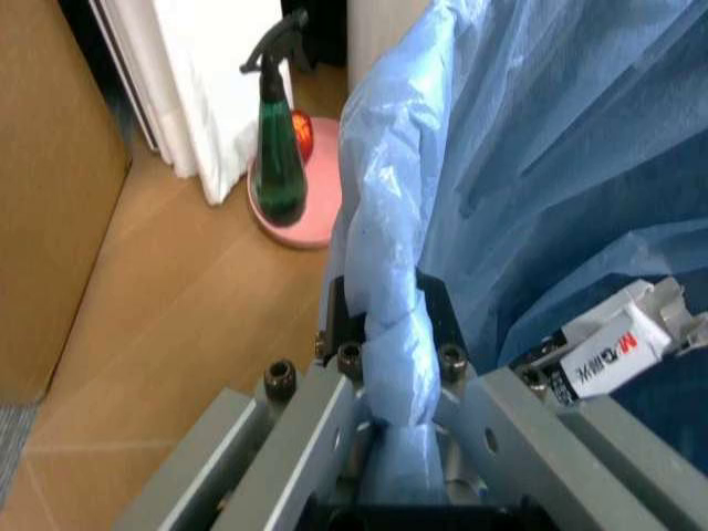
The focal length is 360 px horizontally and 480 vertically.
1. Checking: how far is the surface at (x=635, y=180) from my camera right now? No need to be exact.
approx. 18 centimetres
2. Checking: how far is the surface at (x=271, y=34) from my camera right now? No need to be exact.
approx. 42 centimetres
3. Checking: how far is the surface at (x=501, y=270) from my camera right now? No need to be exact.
approx. 21 centimetres
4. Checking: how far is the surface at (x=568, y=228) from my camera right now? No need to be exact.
approx. 20 centimetres
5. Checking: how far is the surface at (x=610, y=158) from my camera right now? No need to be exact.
approx. 17 centimetres
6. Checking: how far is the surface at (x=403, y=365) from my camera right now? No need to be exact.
approx. 9 centimetres
